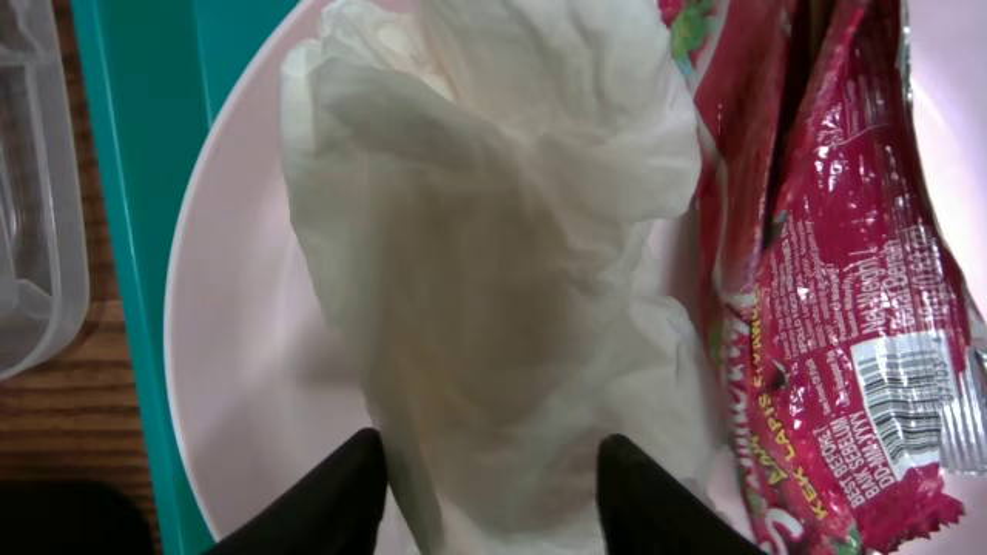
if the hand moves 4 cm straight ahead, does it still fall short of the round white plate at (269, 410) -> no
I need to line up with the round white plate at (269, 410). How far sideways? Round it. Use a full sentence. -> The left/right displacement of the round white plate at (269, 410) relative to the tool tip is 5 cm to the left.
